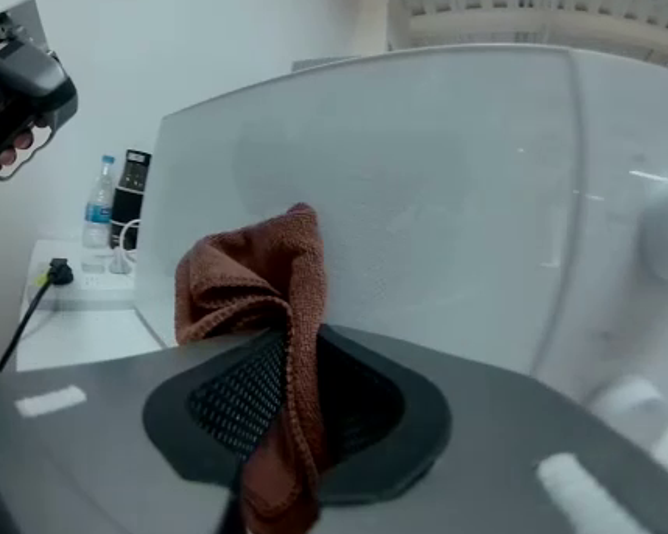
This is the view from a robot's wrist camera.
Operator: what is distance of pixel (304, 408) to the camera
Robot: 0.104 m
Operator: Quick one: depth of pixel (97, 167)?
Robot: 0.375 m
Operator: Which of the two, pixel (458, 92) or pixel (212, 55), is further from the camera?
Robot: pixel (212, 55)
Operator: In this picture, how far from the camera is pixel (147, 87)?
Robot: 0.393 m
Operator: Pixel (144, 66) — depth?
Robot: 0.357 m
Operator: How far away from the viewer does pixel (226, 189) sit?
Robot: 0.146 m
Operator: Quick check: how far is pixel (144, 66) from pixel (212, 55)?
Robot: 0.242 m
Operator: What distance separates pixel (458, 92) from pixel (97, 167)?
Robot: 0.718 m
